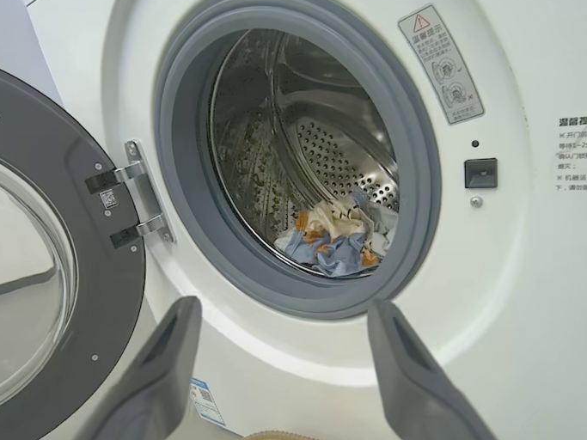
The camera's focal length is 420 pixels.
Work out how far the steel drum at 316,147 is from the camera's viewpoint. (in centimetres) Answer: About 73.4cm
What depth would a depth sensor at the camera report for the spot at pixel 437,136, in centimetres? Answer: About 32.1cm
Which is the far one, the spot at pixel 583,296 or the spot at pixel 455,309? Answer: The spot at pixel 455,309
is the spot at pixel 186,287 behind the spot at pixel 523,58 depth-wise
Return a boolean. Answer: True
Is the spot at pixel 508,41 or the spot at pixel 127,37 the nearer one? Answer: The spot at pixel 508,41
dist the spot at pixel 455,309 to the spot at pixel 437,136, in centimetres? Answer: About 15.1cm
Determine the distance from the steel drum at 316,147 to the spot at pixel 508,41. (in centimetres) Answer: About 48.5cm
